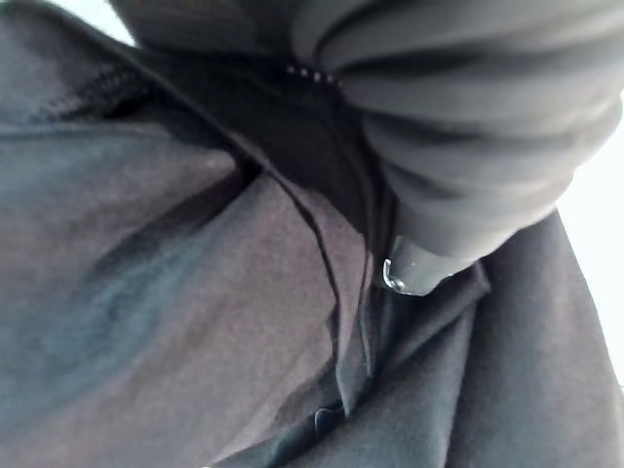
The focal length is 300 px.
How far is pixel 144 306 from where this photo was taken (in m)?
0.065

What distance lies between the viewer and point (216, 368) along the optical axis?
7.1 cm

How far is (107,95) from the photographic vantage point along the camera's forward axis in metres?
0.070

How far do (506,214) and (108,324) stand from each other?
0.087 m

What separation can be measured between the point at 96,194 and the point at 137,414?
4.6 centimetres

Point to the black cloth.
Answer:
[194,323]

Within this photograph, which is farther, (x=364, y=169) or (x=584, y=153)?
(x=364, y=169)

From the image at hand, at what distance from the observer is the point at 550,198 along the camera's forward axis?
65mm

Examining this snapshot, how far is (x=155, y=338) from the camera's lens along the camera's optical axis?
0.204 ft

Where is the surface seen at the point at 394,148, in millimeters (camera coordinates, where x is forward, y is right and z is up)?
(64, 16, 22)

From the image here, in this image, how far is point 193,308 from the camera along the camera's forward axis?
0.219 feet

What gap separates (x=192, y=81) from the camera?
74 mm

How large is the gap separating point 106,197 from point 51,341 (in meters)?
0.031

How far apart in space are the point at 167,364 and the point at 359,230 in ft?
0.176

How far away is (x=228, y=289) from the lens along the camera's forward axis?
0.230ft

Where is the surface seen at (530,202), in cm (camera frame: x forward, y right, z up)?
(6.4, 4.4, 1.0)
